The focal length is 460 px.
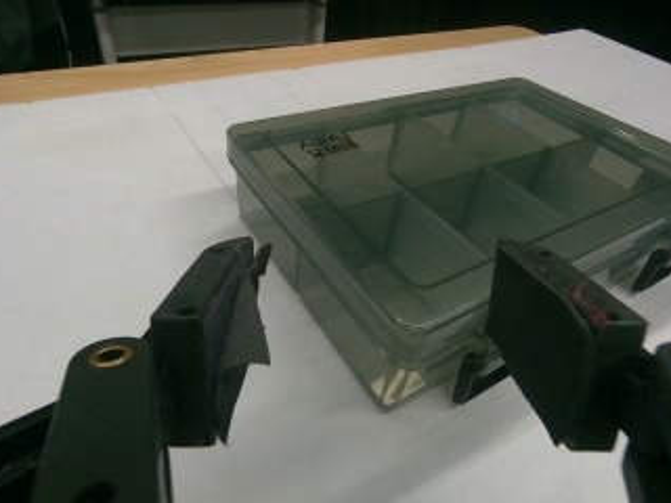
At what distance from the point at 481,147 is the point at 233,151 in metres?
0.139

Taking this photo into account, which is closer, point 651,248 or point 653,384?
point 653,384

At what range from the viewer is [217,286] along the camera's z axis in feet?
0.214

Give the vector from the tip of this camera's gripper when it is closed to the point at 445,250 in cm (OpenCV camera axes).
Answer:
(3.1, -0.8, 4.8)

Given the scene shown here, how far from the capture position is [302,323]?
18.4cm

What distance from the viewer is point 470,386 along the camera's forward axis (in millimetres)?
154

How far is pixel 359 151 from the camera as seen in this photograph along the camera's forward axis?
20.2 cm

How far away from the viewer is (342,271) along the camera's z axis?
144 mm

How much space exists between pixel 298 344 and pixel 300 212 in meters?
0.052

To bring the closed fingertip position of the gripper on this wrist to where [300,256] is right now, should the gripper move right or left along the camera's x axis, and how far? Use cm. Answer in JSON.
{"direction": "left", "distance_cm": 2.1}

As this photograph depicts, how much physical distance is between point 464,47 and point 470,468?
46.1cm

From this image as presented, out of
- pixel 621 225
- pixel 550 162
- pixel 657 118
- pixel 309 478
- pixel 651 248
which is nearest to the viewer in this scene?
pixel 309 478

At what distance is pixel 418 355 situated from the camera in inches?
5.17

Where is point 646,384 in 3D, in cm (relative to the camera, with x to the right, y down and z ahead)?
(4.5, 1.9, 6.6)

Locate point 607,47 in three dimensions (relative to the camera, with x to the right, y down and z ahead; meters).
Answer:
(0.316, -0.238, 0.531)

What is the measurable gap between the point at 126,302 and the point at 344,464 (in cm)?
10.6

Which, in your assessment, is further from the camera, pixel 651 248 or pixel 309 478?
pixel 651 248

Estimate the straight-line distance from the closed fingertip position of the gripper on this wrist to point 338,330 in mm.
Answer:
58

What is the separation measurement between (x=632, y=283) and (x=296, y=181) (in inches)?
6.72

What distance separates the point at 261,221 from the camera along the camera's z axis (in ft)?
0.662

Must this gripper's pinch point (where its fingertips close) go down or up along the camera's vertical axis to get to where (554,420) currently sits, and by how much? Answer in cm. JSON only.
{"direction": "down", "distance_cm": 2.2}

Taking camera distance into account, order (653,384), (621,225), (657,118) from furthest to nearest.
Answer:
(657,118)
(621,225)
(653,384)

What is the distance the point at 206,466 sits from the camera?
0.138m

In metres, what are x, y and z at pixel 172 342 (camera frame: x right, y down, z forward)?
(-0.022, 0.012, 0.061)

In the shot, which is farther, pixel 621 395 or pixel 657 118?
pixel 657 118

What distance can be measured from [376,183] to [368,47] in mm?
339

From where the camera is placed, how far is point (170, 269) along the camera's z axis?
0.198 m
